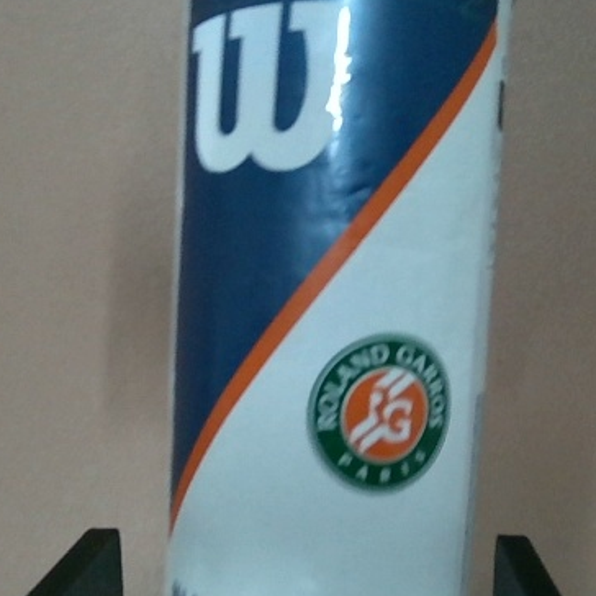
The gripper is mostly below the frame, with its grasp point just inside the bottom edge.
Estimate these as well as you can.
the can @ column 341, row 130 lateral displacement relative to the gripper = 0.9 cm right.
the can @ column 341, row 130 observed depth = 11.1 cm.
